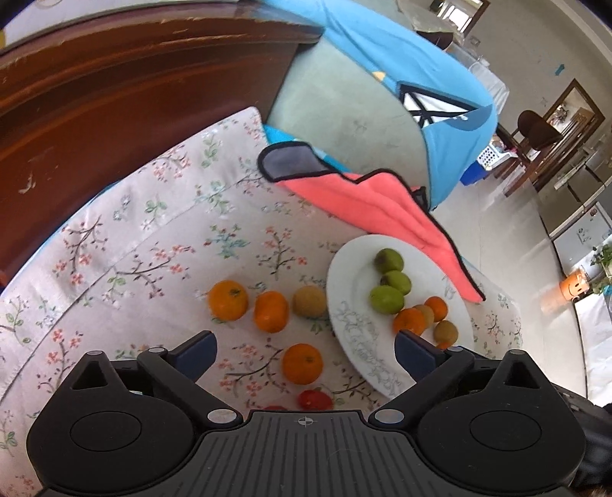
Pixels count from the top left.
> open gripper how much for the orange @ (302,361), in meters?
About 0.030 metres.
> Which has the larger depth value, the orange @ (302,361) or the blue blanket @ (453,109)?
The blue blanket.
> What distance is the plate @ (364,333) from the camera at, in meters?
About 0.258 metres.
